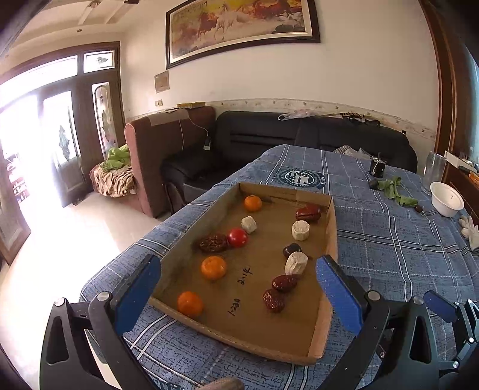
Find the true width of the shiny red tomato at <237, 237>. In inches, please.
~1.2 in
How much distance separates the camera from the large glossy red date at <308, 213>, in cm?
~31.5 cm
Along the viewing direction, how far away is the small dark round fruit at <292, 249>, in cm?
~24.4 cm
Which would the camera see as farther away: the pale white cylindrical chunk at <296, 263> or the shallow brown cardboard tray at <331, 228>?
the shallow brown cardboard tray
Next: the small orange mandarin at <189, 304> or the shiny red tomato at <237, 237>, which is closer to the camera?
the small orange mandarin
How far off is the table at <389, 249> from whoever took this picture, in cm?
~24.2 cm
